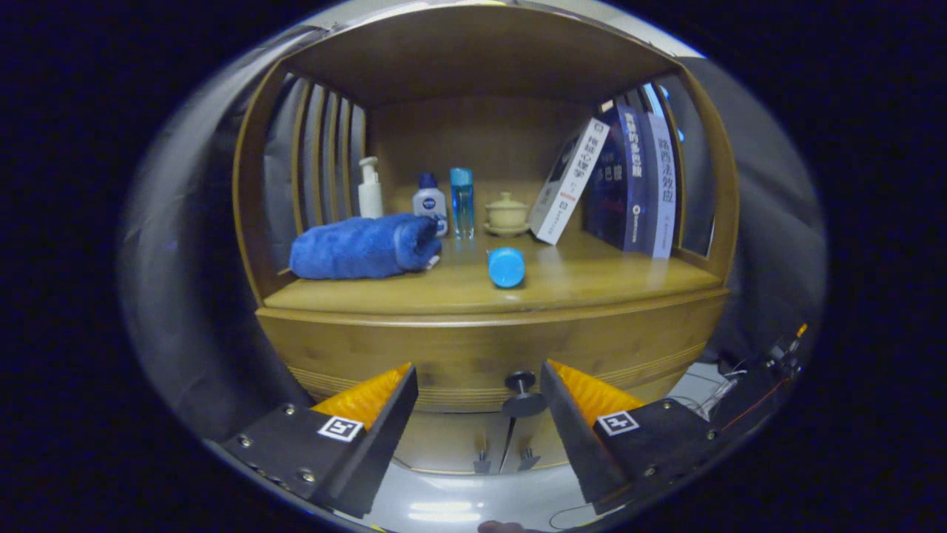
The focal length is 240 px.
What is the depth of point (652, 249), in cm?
27.7
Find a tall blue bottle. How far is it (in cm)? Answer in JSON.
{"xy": [462, 201], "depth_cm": 40.0}
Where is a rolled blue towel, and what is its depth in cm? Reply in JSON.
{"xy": [362, 246], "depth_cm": 21.6}
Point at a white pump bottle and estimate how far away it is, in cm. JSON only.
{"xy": [370, 189], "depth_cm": 36.5}
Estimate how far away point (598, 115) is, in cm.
28.5
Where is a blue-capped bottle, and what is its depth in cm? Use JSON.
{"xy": [507, 266], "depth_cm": 19.6}
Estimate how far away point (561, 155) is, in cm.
40.4
